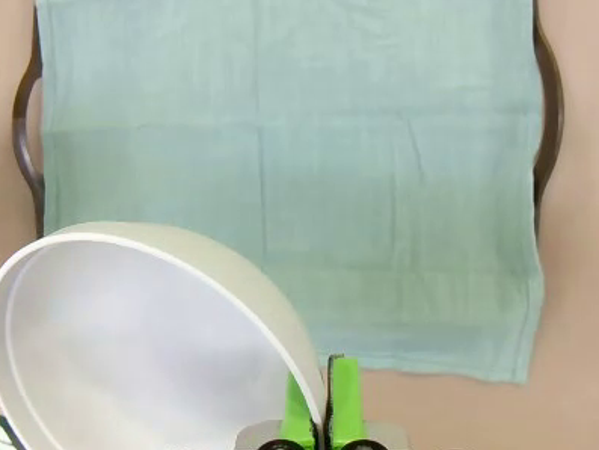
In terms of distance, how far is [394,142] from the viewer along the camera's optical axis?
1.225ft

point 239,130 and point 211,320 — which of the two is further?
point 239,130

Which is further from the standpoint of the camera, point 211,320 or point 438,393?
point 438,393

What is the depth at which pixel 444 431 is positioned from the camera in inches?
15.75

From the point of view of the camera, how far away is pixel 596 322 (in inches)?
14.22

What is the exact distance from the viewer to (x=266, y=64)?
0.39 meters

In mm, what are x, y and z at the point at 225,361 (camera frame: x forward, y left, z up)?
(166, 23, -42)

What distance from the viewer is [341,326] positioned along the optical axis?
0.41m

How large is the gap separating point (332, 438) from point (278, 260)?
29.4 cm

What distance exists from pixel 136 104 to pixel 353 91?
0.17 m

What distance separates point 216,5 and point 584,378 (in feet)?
1.31

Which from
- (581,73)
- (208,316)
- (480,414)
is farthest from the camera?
(480,414)

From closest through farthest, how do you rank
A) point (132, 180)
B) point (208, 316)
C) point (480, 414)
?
point (208, 316) → point (480, 414) → point (132, 180)

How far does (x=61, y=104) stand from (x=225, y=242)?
18.9cm

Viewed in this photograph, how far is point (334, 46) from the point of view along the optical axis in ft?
1.23

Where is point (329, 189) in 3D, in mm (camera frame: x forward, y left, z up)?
(391, -22, 25)

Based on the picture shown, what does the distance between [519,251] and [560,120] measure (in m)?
0.10

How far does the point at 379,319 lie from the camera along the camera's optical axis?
1.306ft

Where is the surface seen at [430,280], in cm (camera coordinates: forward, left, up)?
(38.4, -9.4, -3.9)

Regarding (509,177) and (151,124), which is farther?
(151,124)

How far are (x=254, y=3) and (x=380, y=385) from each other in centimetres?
30.4

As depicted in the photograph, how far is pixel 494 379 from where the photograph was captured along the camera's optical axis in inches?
15.16

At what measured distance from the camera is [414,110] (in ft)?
1.20
